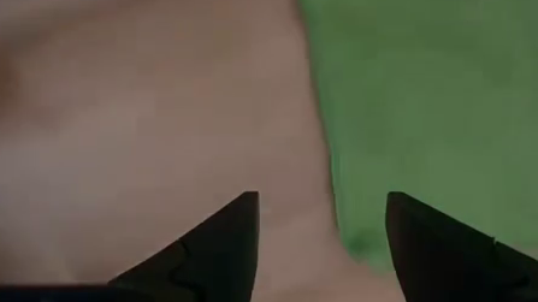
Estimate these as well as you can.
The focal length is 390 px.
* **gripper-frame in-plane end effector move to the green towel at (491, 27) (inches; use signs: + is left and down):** [-3.9, -1.7]
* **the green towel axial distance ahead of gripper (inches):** 4.9
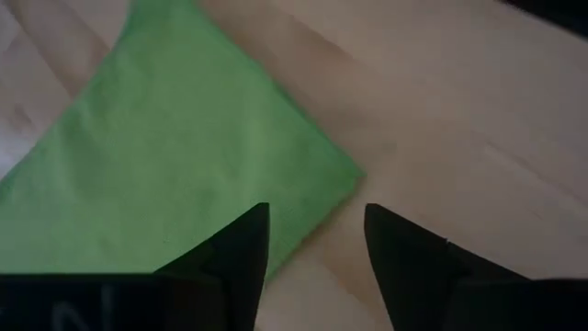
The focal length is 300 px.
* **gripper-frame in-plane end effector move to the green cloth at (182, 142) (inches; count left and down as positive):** [3.4, -0.2]
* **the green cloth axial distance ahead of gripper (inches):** 3.6
